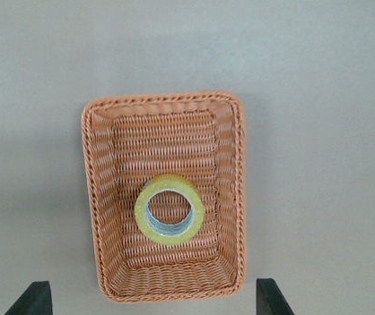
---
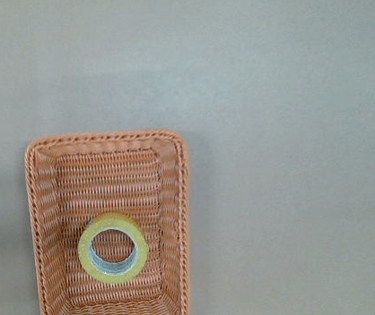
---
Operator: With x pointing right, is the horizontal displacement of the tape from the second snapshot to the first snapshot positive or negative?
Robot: Positive.
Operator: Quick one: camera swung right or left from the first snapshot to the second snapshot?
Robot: Right.
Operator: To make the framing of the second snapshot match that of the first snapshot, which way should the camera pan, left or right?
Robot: Left.
